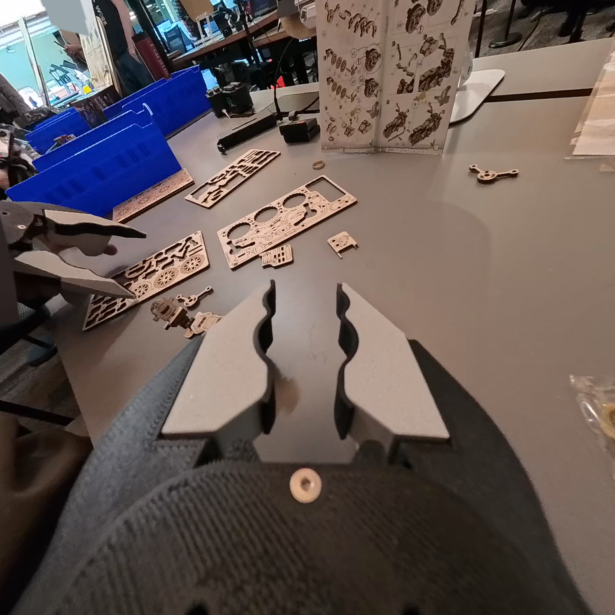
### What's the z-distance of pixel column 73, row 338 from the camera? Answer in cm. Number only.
30.3

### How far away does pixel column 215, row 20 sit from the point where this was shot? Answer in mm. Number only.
1997

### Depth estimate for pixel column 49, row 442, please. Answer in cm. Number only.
22.0

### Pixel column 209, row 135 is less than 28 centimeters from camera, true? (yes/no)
No

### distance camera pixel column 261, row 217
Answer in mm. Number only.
344

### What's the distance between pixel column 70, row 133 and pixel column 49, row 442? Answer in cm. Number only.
155.2

